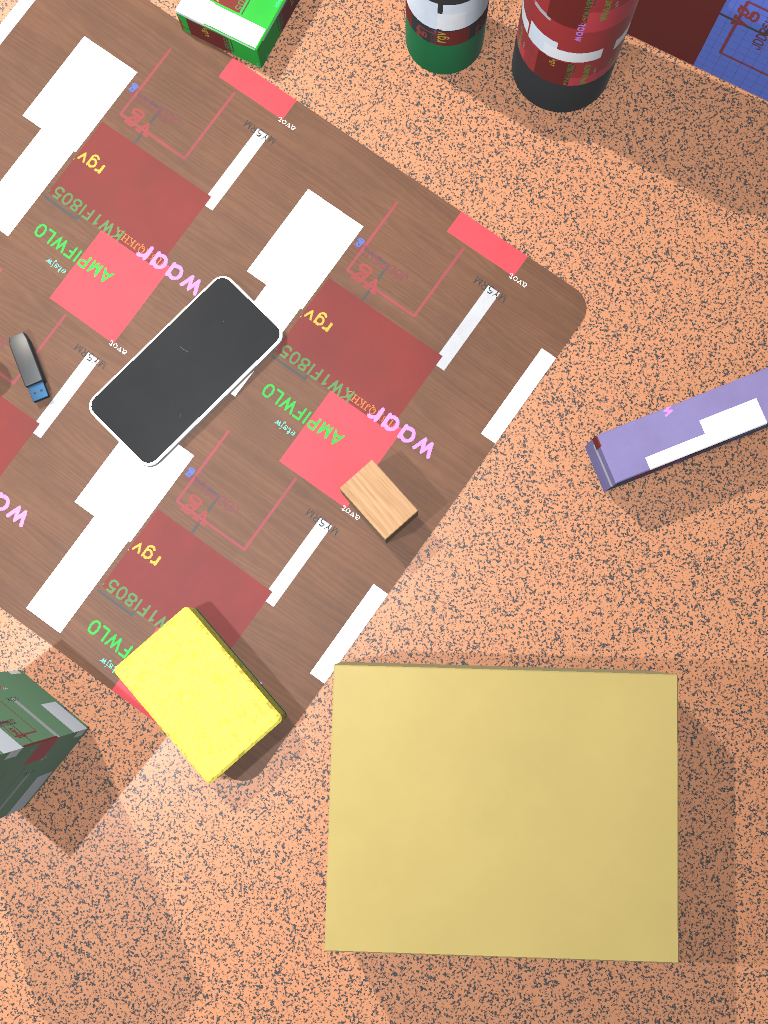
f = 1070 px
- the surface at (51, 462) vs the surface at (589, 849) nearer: the surface at (589, 849)
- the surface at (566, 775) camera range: 26.8 in
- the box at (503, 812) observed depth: 26.7 in
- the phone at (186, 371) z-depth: 31.0 in
